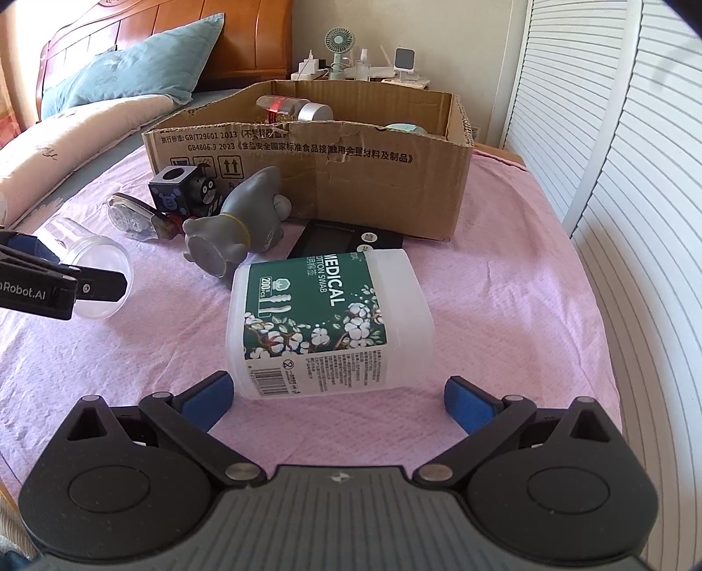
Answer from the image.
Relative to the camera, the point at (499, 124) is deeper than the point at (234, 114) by seven hundred thirty-two millimetres.
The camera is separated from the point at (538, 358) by one hundred fifty-nine millimetres.
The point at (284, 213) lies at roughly one hundred ninety-five millimetres from the camera.
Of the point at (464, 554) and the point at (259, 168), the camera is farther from the point at (259, 168).
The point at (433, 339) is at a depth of one hundred twenty-five millimetres.
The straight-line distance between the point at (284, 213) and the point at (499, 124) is one thousand two hundred sixty-four millimetres.
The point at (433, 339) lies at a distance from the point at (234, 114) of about three hundred thirty-nine millimetres.
